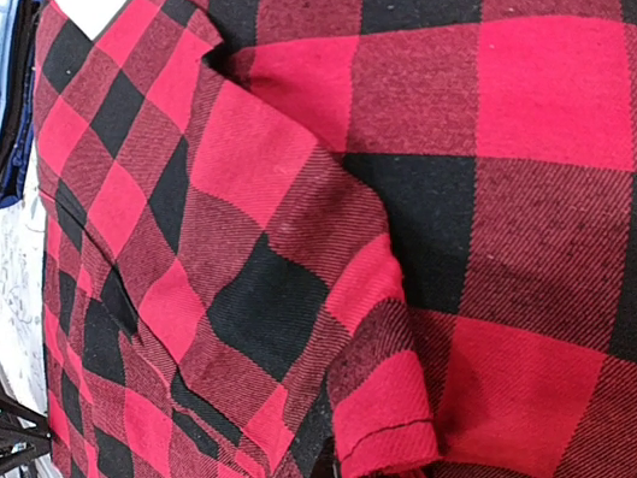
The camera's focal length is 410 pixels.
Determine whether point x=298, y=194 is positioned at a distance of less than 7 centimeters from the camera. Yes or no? no
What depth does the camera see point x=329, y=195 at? Roughly 11.4 centimeters.
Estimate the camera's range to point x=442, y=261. Somewhere near 10.2 centimeters.
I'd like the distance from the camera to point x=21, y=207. It's roughly 35.1 centimeters from the lens.
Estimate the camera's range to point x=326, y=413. 10.4 centimeters or so.
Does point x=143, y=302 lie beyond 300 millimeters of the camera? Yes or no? no
